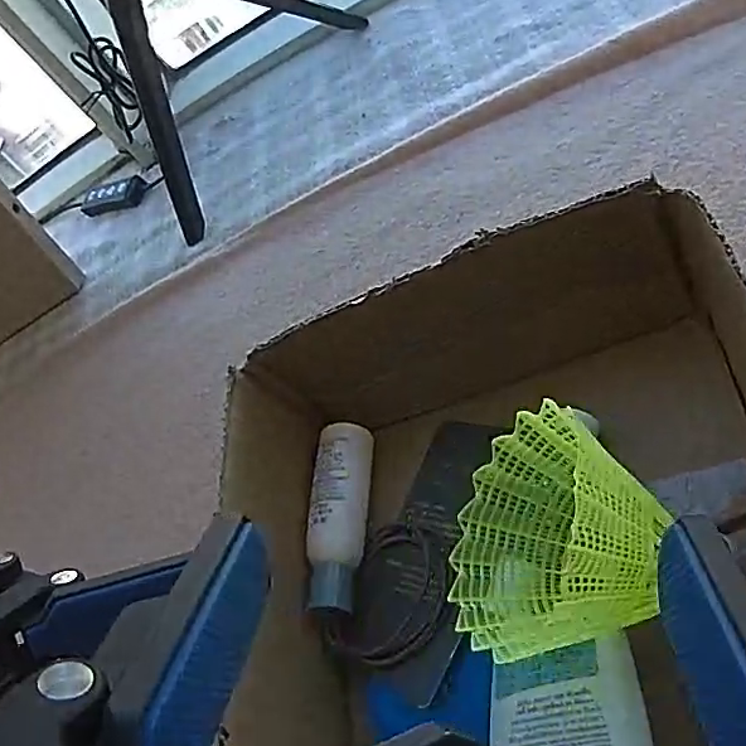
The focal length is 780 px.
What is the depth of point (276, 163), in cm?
46.5
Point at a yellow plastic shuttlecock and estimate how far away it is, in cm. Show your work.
Pixel: (521, 531)
Endpoints: (475, 479), (619, 629)
Size in pixels = sqrt((619 - 475)^2 + (629 - 479)^2) = 208 px
True size ≈ 5.3 cm
Distance = focal length * true size / size in pixels = 780 * 5.3 / 208 = 19.9 cm
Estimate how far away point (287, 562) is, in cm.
25.0
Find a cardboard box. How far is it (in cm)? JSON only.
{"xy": [619, 309], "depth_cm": 26.4}
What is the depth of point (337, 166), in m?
0.427
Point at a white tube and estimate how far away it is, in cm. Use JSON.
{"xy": [339, 502], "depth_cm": 26.3}
